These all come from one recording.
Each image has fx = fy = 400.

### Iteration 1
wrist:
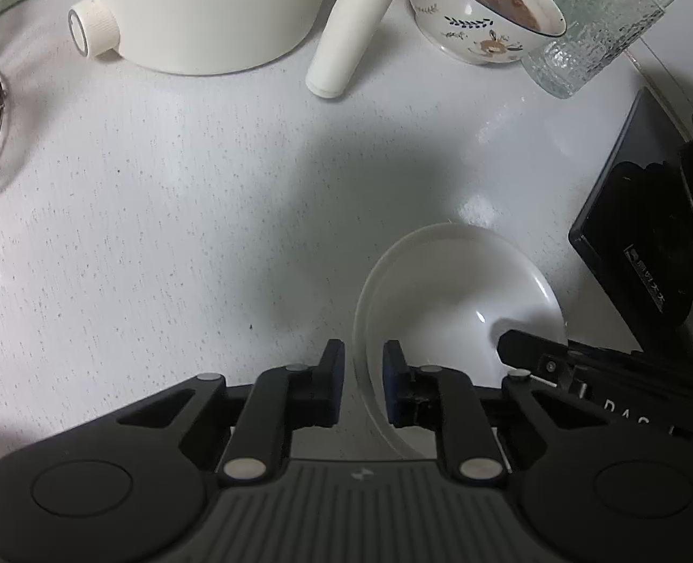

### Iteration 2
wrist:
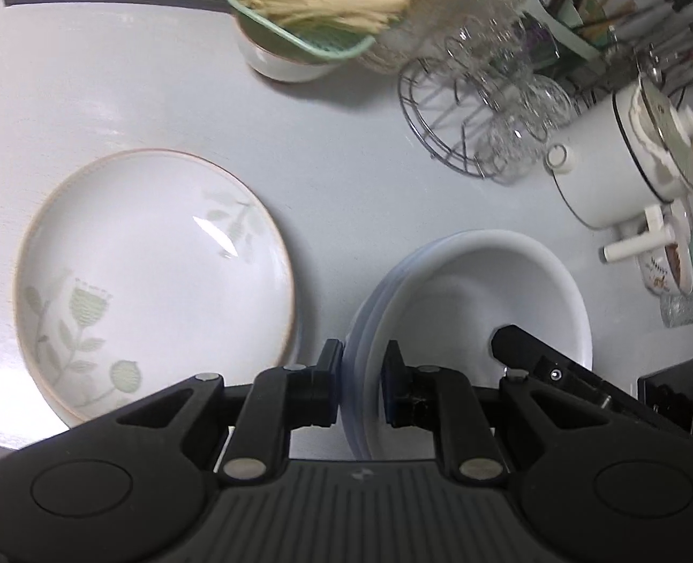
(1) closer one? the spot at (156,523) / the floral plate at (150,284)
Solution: Should be the spot at (156,523).
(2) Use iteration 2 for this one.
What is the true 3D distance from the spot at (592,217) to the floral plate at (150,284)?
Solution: ~54.1 cm
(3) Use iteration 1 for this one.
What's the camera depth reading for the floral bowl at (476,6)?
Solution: I'd say 22.3 cm.
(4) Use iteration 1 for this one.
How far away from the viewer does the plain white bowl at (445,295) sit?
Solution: Its depth is about 20.3 cm.
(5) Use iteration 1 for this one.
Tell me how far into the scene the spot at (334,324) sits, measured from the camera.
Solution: It's about 20.5 cm away.
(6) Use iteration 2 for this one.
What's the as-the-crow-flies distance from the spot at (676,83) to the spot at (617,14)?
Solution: Best guess: 43.2 cm.
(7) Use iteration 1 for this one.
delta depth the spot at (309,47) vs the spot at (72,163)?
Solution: 7.3 cm farther.
